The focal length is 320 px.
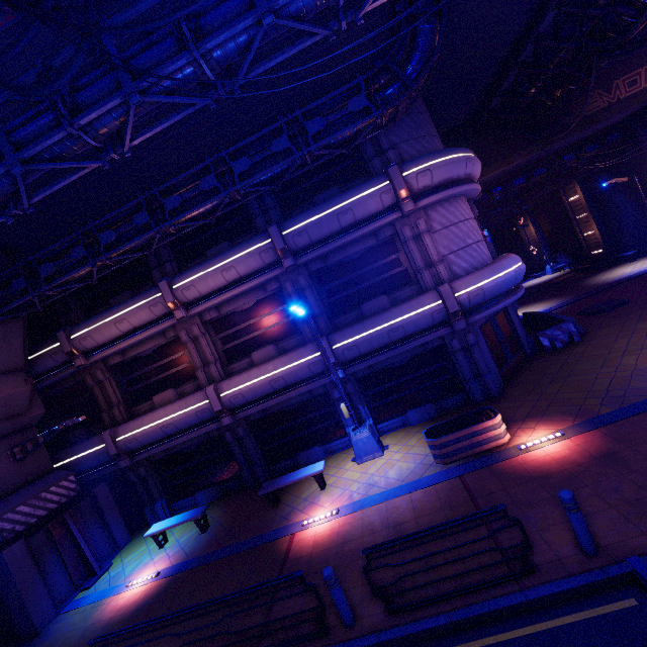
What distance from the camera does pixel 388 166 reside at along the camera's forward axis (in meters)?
11.6

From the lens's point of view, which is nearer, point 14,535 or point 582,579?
point 582,579

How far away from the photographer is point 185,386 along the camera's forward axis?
14.2 meters

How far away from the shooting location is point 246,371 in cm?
1299

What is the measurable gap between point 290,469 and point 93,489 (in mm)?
8056

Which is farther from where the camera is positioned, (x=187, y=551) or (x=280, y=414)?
(x=280, y=414)

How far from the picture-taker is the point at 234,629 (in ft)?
22.9

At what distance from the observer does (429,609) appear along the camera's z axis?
5.60 meters

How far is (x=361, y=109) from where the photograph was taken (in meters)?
9.49

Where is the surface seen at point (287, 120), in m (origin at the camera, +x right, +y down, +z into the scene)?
(-1.06, -5.98, 9.54)

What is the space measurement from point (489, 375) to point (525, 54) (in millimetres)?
13886

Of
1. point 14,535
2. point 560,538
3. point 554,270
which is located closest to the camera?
point 560,538

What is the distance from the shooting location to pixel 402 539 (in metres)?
5.66

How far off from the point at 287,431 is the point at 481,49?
1755 centimetres

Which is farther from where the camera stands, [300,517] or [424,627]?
[300,517]

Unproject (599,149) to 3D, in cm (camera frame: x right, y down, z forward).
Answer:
(1884, -1188, 2205)

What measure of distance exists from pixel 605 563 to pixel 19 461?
17273 millimetres

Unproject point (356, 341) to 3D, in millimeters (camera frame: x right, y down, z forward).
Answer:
(1229, 662, 12102)

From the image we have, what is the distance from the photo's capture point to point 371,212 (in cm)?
1201

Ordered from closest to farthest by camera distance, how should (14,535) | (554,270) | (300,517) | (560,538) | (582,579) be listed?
(582,579), (560,538), (300,517), (14,535), (554,270)

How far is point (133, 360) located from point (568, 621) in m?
16.0

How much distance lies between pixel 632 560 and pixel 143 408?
16.0 meters

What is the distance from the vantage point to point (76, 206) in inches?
461
